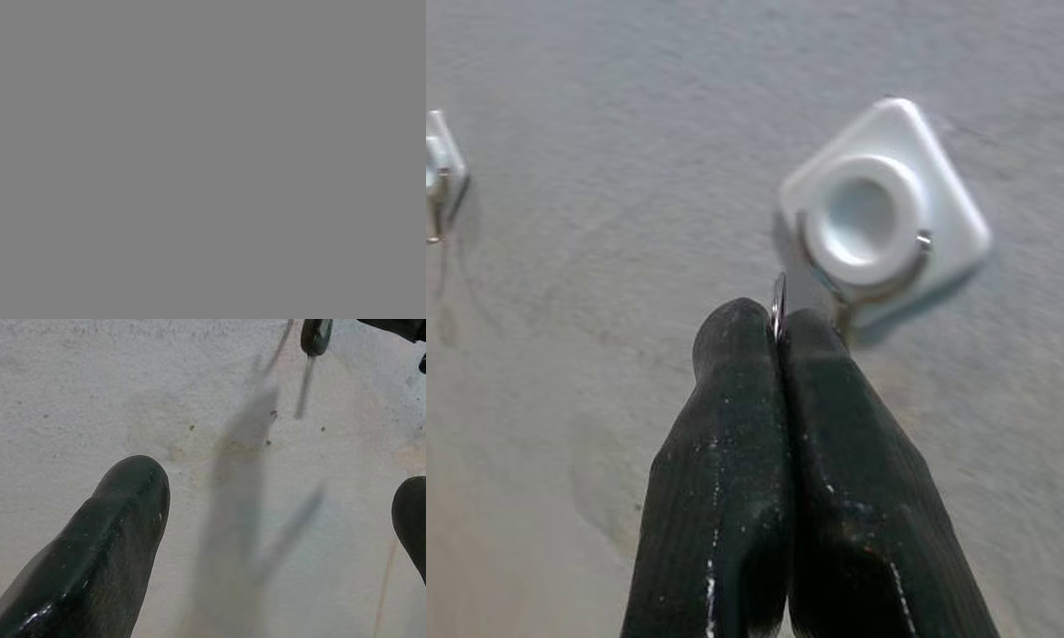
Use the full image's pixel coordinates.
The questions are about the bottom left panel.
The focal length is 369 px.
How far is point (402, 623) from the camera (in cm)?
51.0
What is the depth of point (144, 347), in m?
0.236
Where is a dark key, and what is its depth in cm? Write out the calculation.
Pixel: (315, 331)
Endpoints: (302, 326), (330, 333)
Apparent size = √((330 - 302)² + (333 - 326)²) = 29 px
Physical size ≈ 2.1 cm
Distance from the camera = focal length × physical size / apparent size = 369 × 2.1 / 29 = 26.7 cm
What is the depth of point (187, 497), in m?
0.297
